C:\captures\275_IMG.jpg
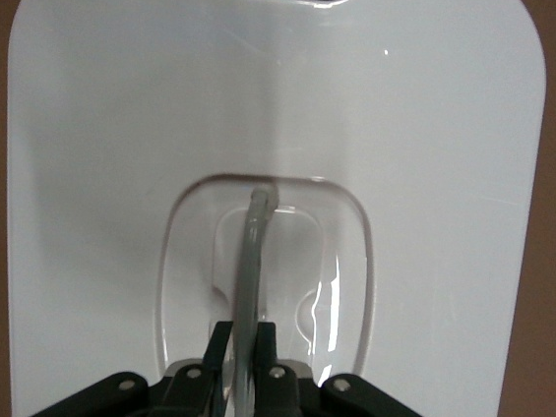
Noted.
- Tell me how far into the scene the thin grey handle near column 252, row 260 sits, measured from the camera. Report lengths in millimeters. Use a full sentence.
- The depth of the thin grey handle near column 252, row 260 is 175 millimeters.
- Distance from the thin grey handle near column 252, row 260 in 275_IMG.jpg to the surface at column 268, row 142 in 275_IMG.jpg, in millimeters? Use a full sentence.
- The estimated distance from the thin grey handle near column 252, row 260 in 275_IMG.jpg to the surface at column 268, row 142 in 275_IMG.jpg is 57 millimeters.
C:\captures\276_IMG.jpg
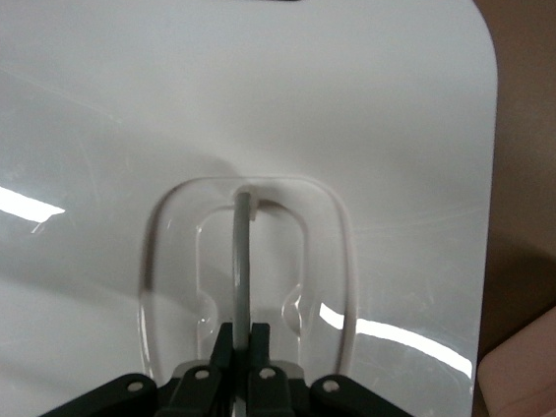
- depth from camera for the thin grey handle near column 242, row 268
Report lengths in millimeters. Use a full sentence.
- The distance between the lens and the thin grey handle near column 242, row 268 is 157 millimeters.
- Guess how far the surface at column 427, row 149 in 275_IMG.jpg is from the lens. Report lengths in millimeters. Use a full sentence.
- The photo places the surface at column 427, row 149 in 275_IMG.jpg at a depth of 187 millimeters.
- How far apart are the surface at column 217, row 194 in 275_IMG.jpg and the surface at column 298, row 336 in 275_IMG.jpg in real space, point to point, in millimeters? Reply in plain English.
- Straight-line distance, the surface at column 217, row 194 in 275_IMG.jpg to the surface at column 298, row 336 in 275_IMG.jpg: 88 millimeters.
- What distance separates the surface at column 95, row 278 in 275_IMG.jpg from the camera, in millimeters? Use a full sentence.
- The z-distance from the camera to the surface at column 95, row 278 in 275_IMG.jpg is 195 millimeters.
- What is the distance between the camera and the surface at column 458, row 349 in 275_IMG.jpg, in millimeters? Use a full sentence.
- The surface at column 458, row 349 in 275_IMG.jpg has a depth from the camera of 209 millimeters.
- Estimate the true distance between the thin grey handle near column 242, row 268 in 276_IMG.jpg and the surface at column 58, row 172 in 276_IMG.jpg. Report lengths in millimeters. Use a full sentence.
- A string stretched from the thin grey handle near column 242, row 268 in 276_IMG.jpg to the surface at column 58, row 172 in 276_IMG.jpg would measure 95 millimeters.
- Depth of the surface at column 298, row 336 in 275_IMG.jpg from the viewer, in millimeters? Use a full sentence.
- The camera sees the surface at column 298, row 336 in 275_IMG.jpg at a depth of 206 millimeters.
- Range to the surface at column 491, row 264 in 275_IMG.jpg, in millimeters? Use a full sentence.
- The surface at column 491, row 264 in 275_IMG.jpg has a depth from the camera of 199 millimeters.
